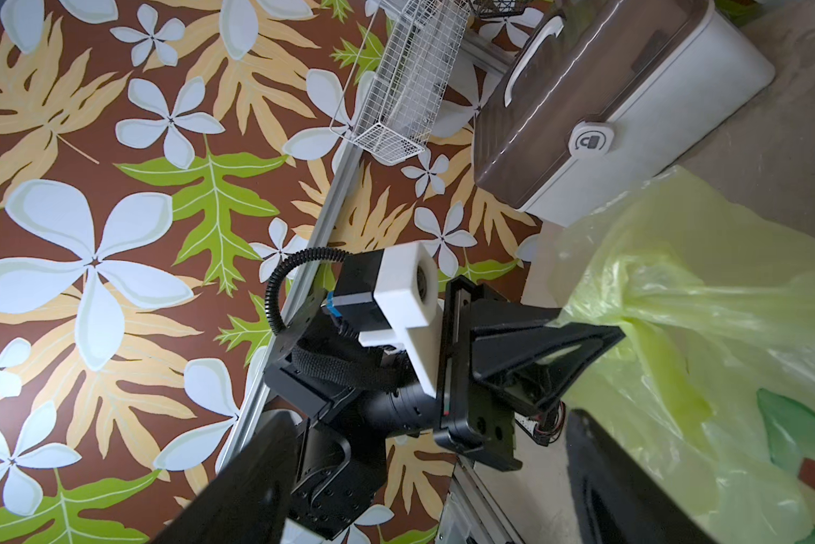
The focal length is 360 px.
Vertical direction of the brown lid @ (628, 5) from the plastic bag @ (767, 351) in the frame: up
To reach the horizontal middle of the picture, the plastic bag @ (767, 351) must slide left.
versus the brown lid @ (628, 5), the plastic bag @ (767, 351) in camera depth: closer
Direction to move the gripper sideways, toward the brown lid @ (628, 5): right.
